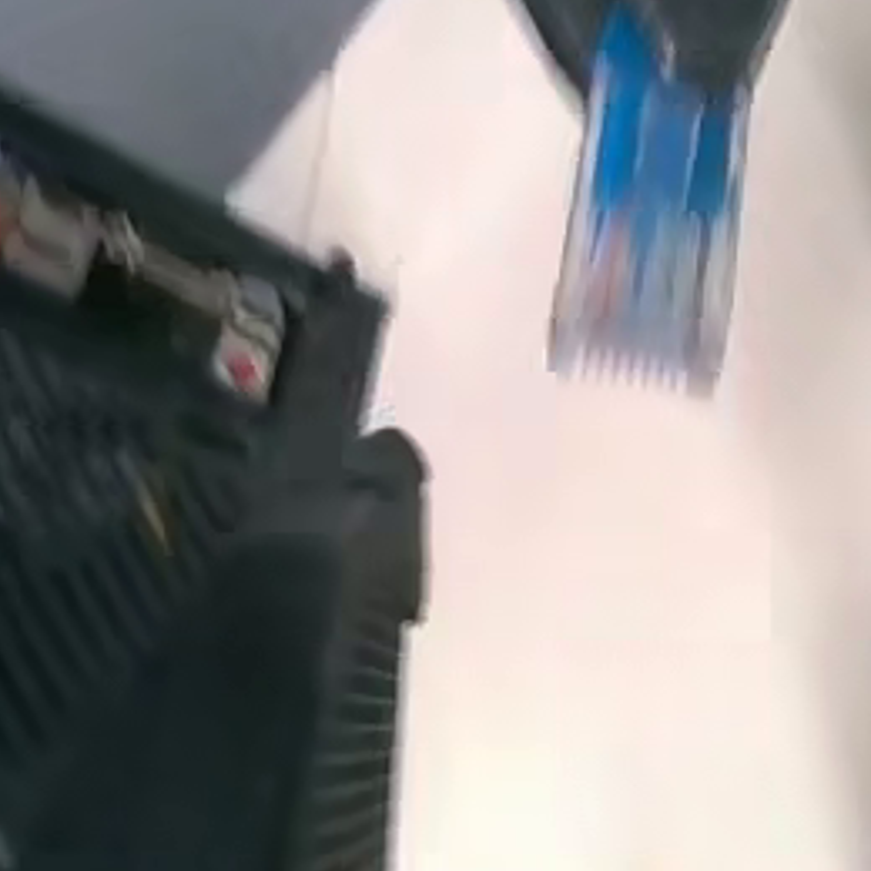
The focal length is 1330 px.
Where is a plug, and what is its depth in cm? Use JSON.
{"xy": [651, 242], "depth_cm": 8.4}
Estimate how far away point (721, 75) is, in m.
0.087
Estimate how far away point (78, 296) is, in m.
0.340
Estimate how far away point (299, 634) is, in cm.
7.4
